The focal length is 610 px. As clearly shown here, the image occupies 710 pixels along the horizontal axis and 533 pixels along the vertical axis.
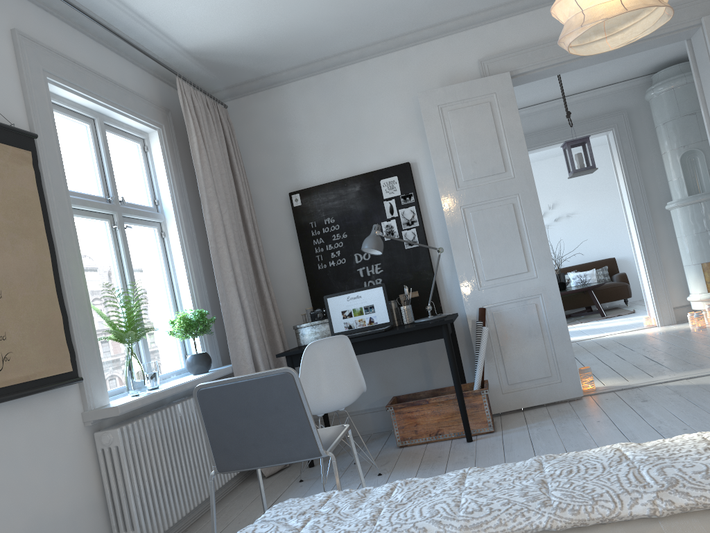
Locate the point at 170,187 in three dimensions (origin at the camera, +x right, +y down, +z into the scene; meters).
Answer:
(-1.21, -0.59, 4.01)

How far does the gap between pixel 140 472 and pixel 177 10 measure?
2.51 meters

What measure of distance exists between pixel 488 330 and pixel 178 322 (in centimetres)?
198

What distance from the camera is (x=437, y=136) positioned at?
436 cm

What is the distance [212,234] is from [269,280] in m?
0.81

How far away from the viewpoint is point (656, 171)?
276 inches

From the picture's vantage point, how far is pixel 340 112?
184 inches

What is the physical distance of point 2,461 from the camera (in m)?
2.26

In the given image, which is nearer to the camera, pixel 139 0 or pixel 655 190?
pixel 139 0

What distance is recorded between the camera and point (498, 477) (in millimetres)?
1113

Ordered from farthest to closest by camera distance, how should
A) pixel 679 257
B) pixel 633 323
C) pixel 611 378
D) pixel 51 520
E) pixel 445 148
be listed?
1. pixel 633 323
2. pixel 679 257
3. pixel 611 378
4. pixel 445 148
5. pixel 51 520

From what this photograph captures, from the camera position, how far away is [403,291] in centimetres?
452

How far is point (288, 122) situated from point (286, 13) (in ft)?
3.44

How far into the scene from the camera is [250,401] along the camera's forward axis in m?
2.30

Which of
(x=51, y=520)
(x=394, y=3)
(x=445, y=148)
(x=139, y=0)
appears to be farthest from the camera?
(x=445, y=148)

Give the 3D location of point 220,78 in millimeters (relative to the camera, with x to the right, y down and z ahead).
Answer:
(-1004, -1480, 4577)

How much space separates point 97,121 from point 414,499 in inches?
124

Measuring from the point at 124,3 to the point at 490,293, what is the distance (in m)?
2.88

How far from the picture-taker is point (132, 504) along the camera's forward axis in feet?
8.90

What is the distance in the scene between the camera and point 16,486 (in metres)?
2.30

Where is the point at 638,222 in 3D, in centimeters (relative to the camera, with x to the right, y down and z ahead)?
(324, -63, 701)

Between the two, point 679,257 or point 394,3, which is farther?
point 679,257

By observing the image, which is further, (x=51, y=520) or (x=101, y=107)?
(x=101, y=107)
